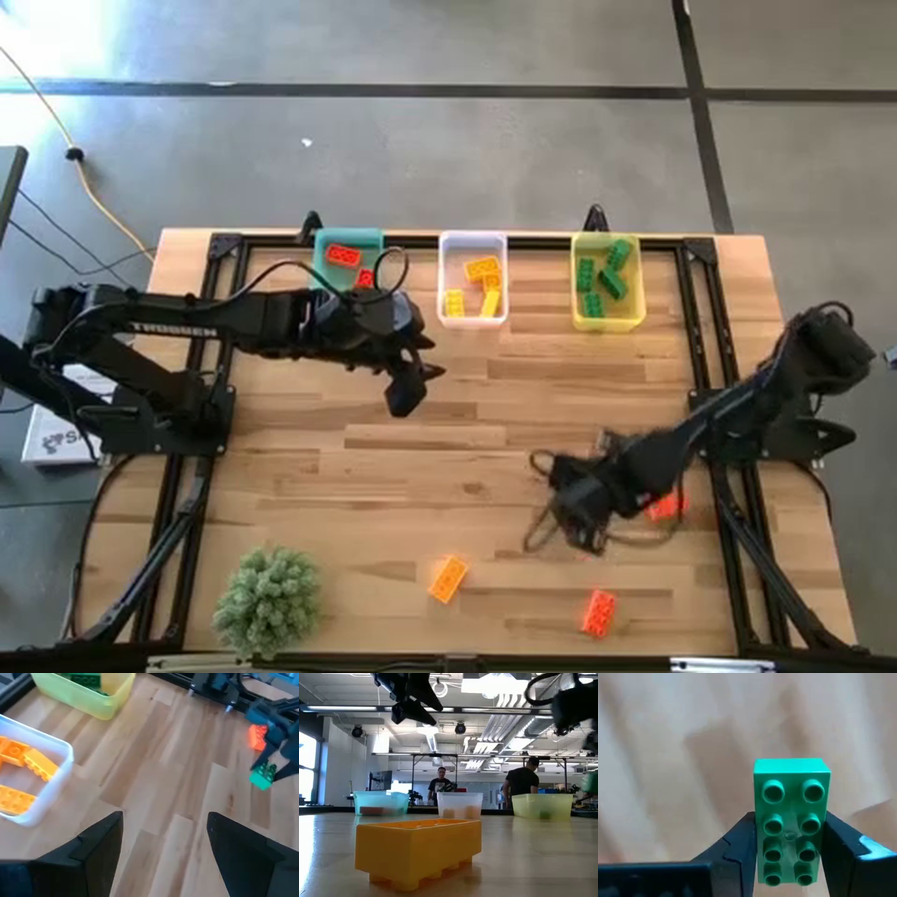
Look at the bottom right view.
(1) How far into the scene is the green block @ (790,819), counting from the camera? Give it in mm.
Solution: 88 millimeters from the camera.
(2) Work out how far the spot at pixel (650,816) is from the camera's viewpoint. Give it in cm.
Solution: 17.1 centimeters.
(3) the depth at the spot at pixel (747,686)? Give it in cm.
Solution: The camera is 14.5 centimeters from the spot at pixel (747,686).
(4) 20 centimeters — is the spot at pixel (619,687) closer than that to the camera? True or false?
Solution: true
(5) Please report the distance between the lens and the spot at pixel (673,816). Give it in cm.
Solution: That's 16.9 centimeters.
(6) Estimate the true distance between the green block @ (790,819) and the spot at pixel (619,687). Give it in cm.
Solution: 15.5 centimeters
